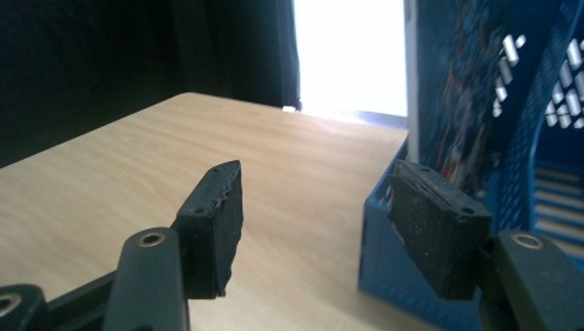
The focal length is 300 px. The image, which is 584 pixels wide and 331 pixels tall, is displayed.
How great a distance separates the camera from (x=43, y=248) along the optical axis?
0.951 ft

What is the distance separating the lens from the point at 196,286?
73 millimetres

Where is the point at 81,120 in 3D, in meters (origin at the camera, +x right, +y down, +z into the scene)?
(-0.796, -0.169, 1.129)

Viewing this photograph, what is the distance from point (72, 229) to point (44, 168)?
0.18m

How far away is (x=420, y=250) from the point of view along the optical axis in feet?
0.28

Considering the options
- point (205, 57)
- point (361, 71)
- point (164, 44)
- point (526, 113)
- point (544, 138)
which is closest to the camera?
point (526, 113)

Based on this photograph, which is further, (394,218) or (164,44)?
(164,44)

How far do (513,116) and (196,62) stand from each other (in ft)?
4.77

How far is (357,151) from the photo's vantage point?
40.2 centimetres

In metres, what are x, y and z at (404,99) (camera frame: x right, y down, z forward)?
(0.634, -0.366, 1.679)

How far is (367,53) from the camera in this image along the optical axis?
1.66m

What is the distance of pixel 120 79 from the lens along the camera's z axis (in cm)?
120.5

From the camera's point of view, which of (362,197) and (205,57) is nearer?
(362,197)

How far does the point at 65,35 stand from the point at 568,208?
1.36 m

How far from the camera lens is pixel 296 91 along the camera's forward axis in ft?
6.59

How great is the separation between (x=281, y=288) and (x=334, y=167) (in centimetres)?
17.7

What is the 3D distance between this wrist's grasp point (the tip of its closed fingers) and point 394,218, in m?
0.03

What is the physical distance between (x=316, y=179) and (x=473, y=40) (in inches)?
7.92

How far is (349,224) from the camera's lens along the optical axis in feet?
0.95

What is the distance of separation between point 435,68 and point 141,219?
1.000 ft

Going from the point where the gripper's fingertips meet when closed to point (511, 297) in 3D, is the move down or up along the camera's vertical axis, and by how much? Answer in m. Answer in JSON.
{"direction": "down", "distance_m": 0.018}

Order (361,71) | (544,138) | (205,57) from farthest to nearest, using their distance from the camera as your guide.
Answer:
(361,71), (205,57), (544,138)

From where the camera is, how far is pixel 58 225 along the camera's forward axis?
1.040 feet

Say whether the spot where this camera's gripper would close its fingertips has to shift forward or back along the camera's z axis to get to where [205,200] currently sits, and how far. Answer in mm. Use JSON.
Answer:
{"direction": "back", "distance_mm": 37}

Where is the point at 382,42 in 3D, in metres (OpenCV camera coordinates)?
(0.484, -0.656, 1.592)

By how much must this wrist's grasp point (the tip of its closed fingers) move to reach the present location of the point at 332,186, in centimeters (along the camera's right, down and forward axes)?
(3.8, 1.8, 22.8)

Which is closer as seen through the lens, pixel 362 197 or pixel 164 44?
pixel 362 197
